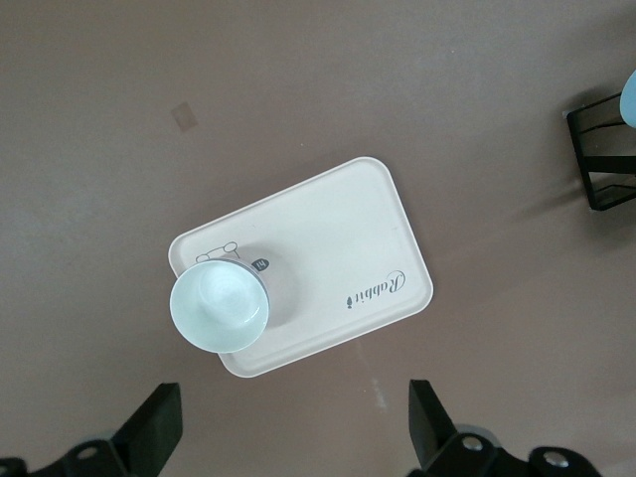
Laterally, the light blue cup located at [220, 298] lies away from the gripper tips by 12.3 cm to the left.
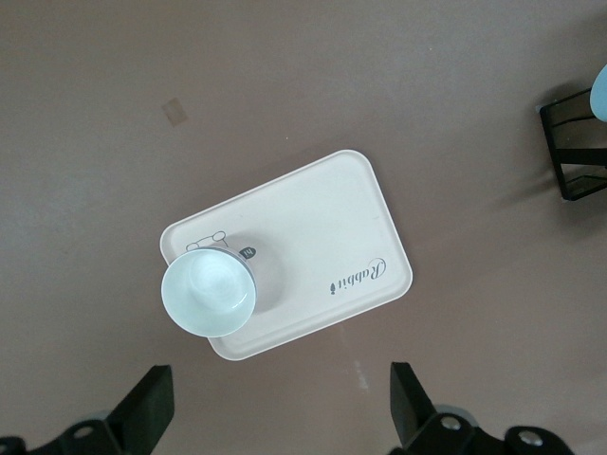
Laterally, the cup located at [210, 288] lies away from the gripper tips by 12.3 cm to the left.
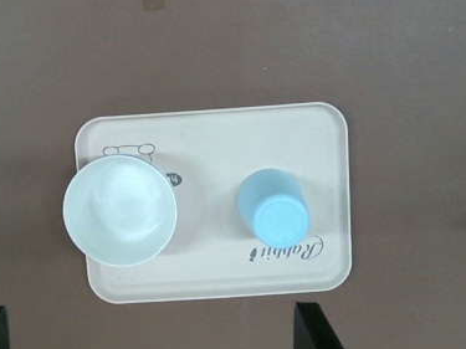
Laterally, the tray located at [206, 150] lies away from the gripper tips by 3.5 cm to the right.
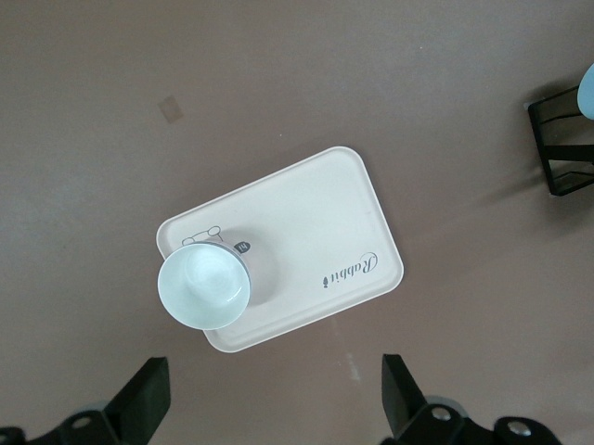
Laterally, the cup located at [205, 282] lies away from the gripper tips by 12.3 cm to the left.
